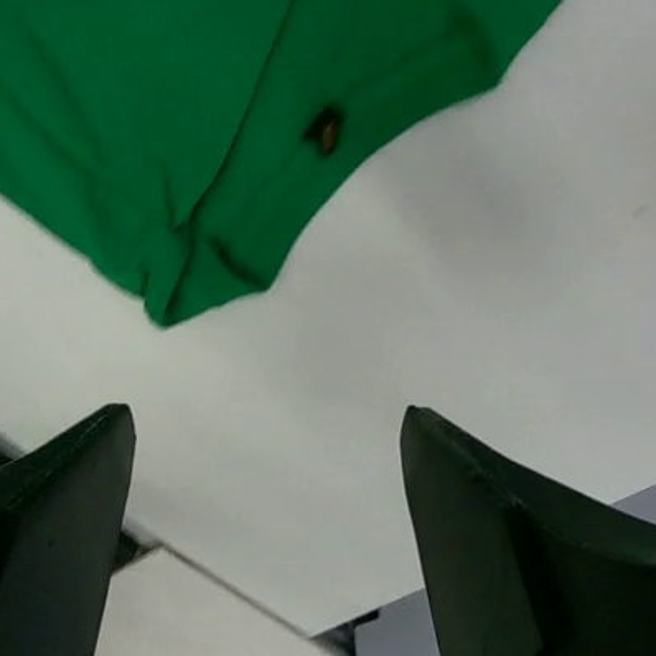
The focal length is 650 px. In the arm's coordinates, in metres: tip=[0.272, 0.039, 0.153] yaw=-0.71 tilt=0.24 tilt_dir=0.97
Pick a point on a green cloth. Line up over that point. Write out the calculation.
Green cloth: at (132, 83)
Going straight down, the gripper lands at: (278, 165)
Gap right in the picture ≈ -0.056 m
Gap up in the picture ≈ 0.035 m
Picture right, in the arm's axes = (cos(yaw), sin(yaw)) = (cos(-0.71), sin(-0.71)) = (0.758, -0.652)
Picture up, in the arm's axes = (-sin(yaw), cos(yaw)) = (0.652, 0.758)
Move = gap right · picture right + gap up · picture up = -0.056 · (0.758, -0.652) + 0.035 · (0.652, 0.758) = (-0.020, 0.063) m
New position = tip + move = (0.272, 0.039) + (-0.020, 0.063) = (0.252, 0.102) m
Length of the move = √((-0.020)² + 0.063²) = 0.066 m
Lined up to begin with (within 0.02 m)? 0.066 ≥ 0.02, so no
